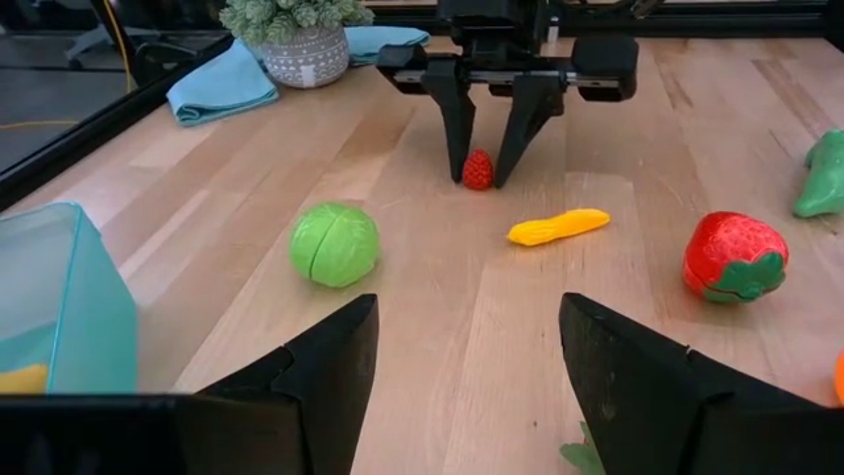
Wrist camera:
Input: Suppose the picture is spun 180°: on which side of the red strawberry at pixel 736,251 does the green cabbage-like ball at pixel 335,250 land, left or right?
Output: right
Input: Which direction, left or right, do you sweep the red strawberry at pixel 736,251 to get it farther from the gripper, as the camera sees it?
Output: right
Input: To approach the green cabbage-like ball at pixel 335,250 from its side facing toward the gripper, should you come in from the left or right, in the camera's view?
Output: right
